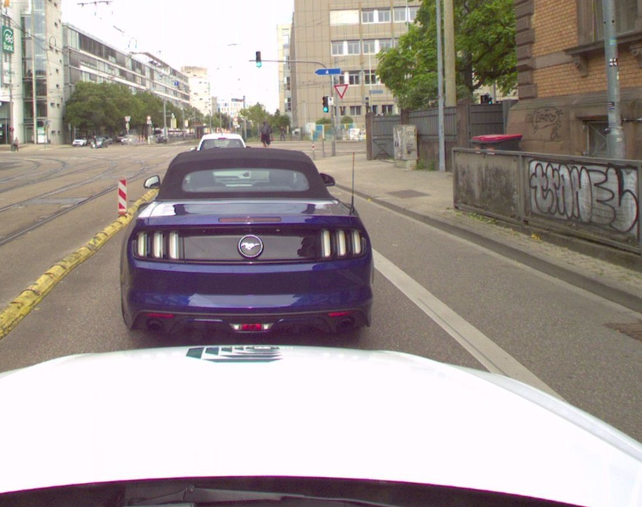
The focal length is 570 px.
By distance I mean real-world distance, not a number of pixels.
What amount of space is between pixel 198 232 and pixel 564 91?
32.3ft

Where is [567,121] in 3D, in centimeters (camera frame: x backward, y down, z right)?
(-1126, -251, 448)

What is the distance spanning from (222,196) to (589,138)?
8714 mm

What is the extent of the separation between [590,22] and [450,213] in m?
4.53

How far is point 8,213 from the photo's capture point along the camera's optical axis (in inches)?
413

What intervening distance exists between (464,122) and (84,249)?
36.6 ft

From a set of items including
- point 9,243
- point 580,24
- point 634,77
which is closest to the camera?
point 9,243

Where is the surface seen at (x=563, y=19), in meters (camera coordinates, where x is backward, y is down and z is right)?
(-11.19, -4.50, 4.58)

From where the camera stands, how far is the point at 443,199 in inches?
444

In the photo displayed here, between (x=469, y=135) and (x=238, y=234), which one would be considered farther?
(x=469, y=135)

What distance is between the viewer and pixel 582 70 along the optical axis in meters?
10.8

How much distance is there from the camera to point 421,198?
11.9 metres

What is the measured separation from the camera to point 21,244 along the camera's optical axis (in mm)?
7504

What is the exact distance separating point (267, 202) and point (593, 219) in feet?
13.9

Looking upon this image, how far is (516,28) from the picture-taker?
41.1ft

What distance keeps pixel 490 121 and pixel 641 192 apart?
9705 mm

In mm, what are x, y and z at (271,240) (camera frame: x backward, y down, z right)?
(-3692, -91, -341)

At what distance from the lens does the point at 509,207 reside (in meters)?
8.46

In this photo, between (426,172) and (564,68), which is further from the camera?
(426,172)

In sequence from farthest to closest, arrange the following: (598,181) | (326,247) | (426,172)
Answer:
(426,172) > (598,181) > (326,247)

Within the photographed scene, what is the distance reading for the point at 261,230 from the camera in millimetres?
3726

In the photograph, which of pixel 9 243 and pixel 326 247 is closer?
pixel 326 247

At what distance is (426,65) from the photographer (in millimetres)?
26288
